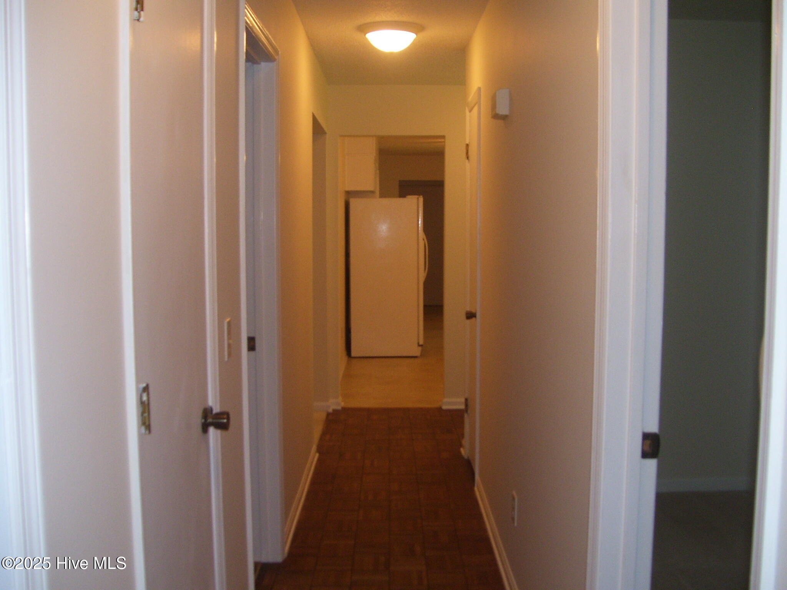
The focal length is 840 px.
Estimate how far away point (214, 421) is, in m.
2.037
